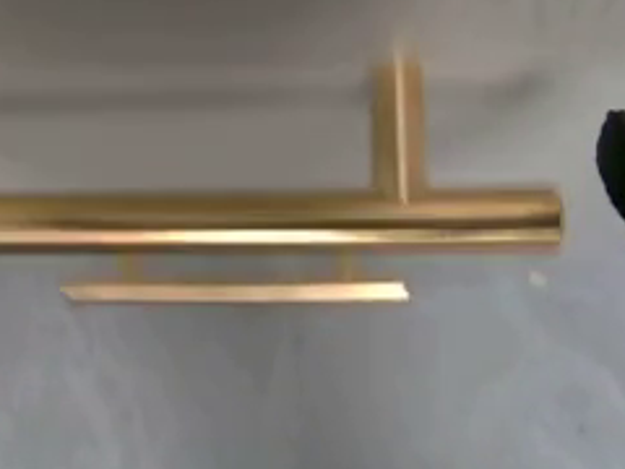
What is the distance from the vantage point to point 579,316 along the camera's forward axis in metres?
0.574

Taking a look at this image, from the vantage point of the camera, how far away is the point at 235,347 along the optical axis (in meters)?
0.563

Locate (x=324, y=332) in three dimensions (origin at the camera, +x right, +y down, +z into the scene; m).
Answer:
(0.006, 0.062, 0.566)

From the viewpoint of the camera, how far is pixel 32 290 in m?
0.559

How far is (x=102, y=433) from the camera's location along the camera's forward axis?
21.57 inches

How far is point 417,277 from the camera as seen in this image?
57.4 cm

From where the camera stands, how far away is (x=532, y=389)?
56.9cm

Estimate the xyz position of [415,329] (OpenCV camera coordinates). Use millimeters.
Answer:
(64, 59, 569)

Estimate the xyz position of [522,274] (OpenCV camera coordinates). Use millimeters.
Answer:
(133, 24, 575)

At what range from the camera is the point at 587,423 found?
1.864 feet

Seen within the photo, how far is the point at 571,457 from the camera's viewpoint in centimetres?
56.5

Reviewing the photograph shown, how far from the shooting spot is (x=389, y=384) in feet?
1.854
